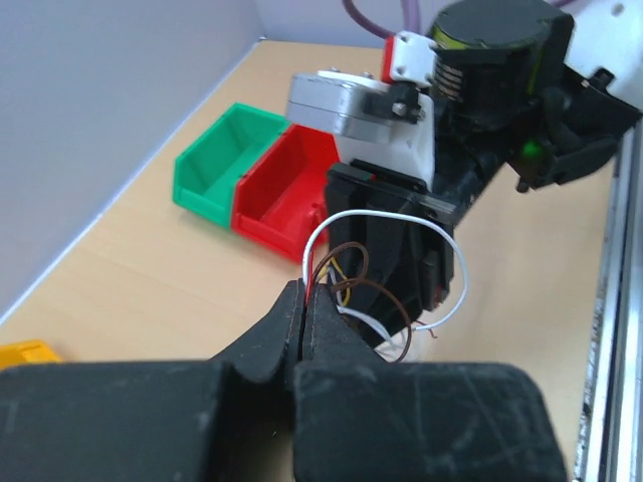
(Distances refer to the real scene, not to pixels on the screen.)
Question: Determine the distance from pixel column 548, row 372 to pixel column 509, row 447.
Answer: That's roughly 0.433 metres.

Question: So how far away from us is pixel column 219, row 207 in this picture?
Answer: Maybe 0.539 metres.

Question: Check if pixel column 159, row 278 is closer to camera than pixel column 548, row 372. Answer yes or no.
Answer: No

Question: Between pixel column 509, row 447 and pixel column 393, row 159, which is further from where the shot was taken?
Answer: Pixel column 393, row 159, I'd say.

